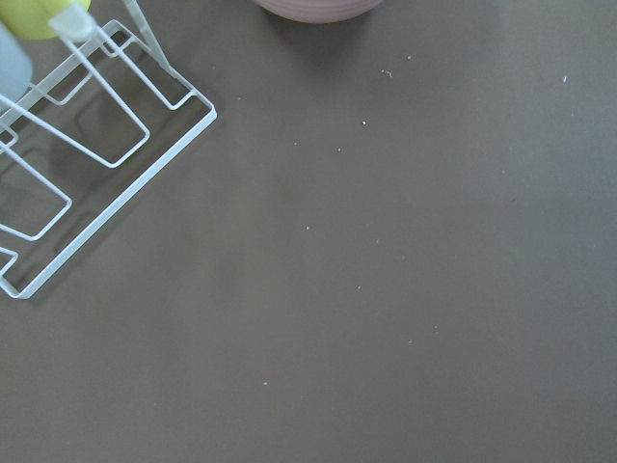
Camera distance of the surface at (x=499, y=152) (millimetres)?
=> 401 mm.
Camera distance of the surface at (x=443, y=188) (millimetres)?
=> 393 mm.
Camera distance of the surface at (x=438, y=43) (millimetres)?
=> 422 mm.
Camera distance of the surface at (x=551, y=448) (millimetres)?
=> 352 mm.
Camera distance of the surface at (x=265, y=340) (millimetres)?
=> 363 mm.
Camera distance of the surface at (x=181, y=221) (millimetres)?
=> 380 mm.
